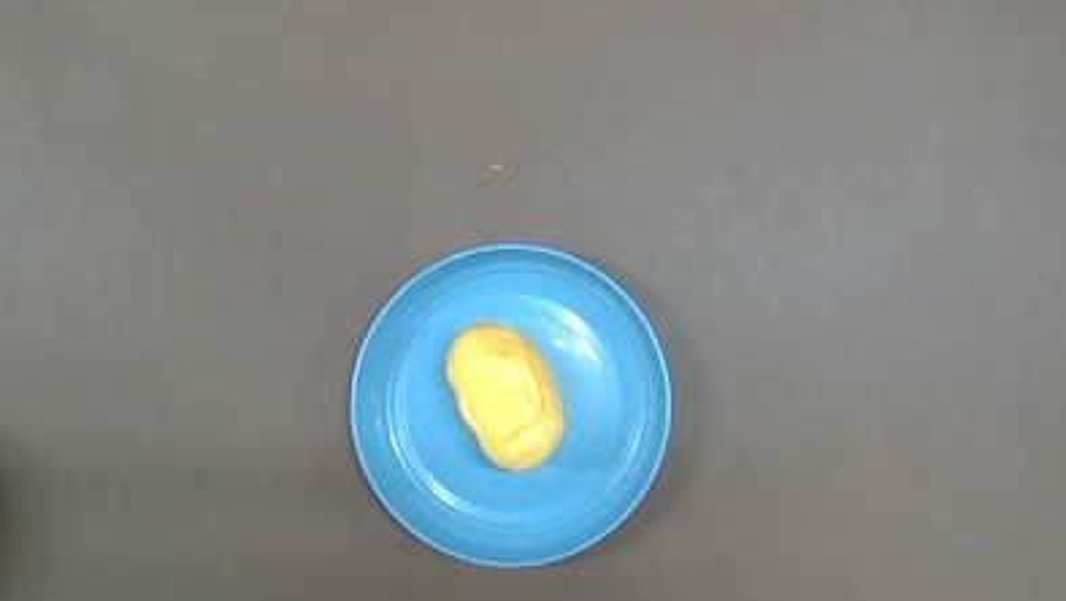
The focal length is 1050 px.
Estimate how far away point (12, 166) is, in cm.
67.3
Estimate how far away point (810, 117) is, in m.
0.668
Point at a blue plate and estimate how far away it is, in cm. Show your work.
Position in the image: (482, 513)
Opposite edges: (511, 247), (511, 564)
Apparent size = 564 − 247 = 317 px
True size ≈ 19.6 cm
Depth = focal length × true size / apparent size = 1050 × 19.6 / 317 = 64.9 cm
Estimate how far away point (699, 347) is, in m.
0.664
